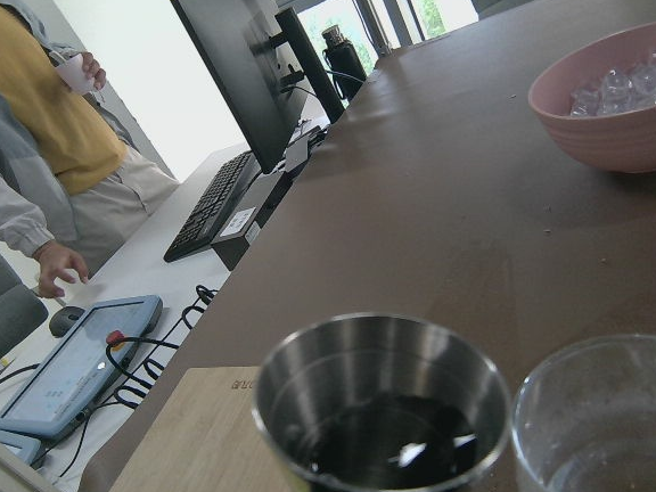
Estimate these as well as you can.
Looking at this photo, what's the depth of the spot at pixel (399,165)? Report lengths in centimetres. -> 79.7
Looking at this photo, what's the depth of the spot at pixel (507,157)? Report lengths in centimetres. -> 67.3
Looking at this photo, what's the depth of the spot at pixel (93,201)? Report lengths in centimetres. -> 144.7
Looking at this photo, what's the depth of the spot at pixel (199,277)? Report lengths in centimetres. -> 103.9
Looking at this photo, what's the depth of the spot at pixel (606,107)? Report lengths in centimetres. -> 52.7
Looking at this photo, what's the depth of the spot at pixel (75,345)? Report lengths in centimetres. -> 100.0
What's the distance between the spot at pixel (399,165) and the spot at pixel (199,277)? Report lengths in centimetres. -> 47.0
